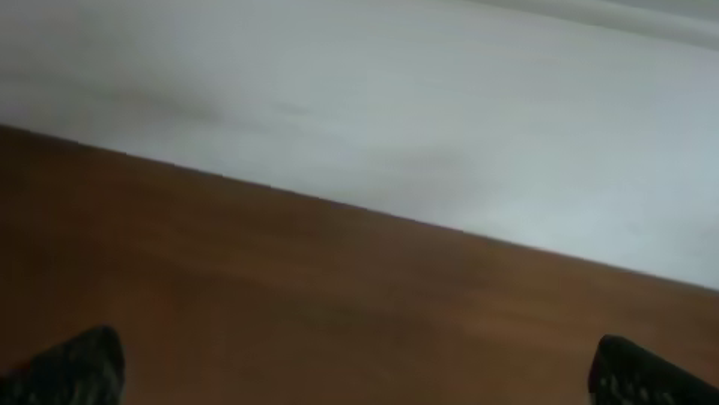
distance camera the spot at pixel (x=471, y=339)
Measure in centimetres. 63.4 cm
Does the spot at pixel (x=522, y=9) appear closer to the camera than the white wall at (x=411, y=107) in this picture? yes
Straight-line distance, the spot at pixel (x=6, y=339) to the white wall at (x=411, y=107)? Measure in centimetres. 54.6 cm
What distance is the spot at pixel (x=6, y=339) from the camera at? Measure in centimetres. 58.2 cm
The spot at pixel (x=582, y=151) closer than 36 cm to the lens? no
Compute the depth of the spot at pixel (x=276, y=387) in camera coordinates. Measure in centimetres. 57.8 cm
